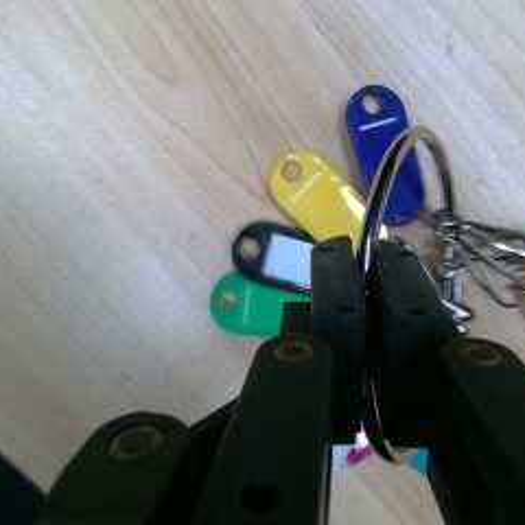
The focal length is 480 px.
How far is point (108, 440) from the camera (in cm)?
5.7
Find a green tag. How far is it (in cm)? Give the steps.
Location: (246, 300)
Edges: (247, 332), (264, 285)
Size in the image = sqrt((264 - 247)**2 + (332 - 285)**2) = 50 px
Actual size ~ 1.8 cm
Distance from the camera = focal length * actual size / size in the image = 480 * 1.8 / 50 = 17.3 cm
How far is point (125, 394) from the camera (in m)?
0.172
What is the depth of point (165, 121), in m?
0.157
